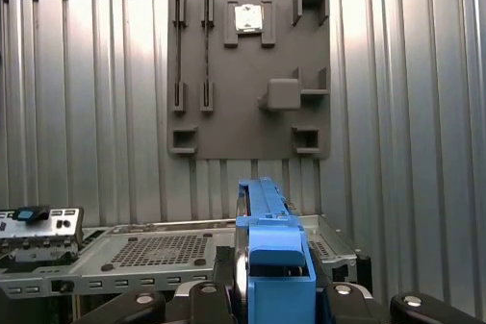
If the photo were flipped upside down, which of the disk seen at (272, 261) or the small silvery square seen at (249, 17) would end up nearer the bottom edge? the small silvery square
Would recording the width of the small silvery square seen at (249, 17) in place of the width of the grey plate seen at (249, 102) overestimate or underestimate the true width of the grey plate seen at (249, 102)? underestimate
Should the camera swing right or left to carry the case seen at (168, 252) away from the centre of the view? right
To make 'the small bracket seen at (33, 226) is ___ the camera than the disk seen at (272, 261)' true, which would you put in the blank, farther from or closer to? farther from
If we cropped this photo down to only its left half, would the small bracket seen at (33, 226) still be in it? yes
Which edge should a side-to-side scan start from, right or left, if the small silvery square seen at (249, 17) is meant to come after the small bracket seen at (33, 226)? left
